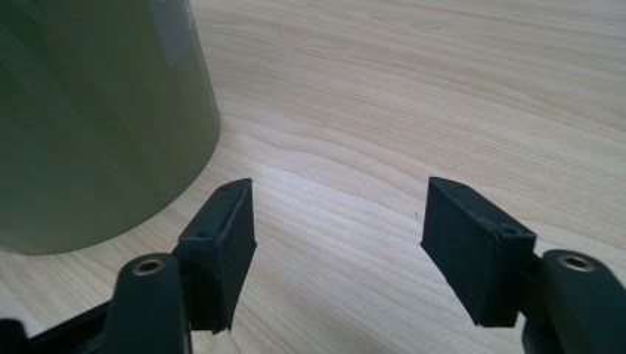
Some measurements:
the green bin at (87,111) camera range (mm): 126
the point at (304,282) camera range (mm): 151
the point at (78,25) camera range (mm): 110
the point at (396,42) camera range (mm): 277
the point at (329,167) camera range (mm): 194
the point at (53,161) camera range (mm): 130
